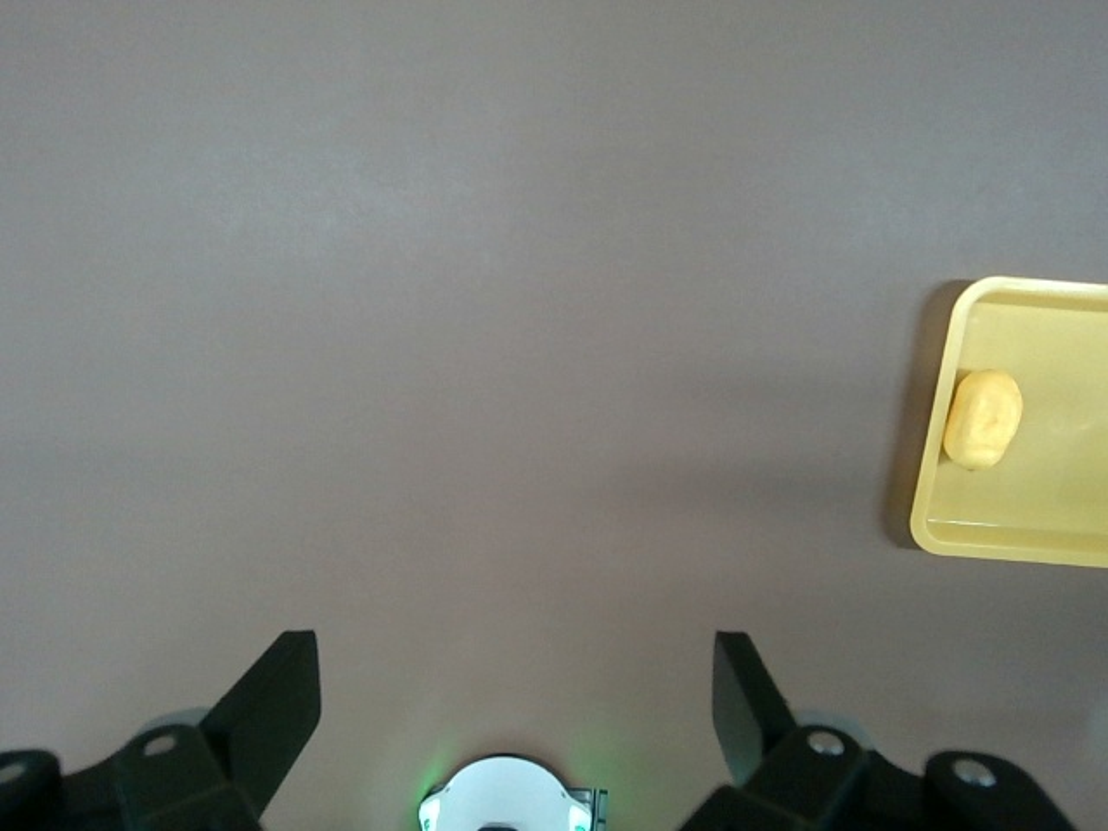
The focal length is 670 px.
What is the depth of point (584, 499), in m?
0.66
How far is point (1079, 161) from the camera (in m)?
0.58
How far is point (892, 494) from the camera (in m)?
0.65
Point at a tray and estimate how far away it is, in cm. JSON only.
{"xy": [927, 520], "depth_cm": 64.1}
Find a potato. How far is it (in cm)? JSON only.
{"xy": [984, 419], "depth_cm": 59.5}
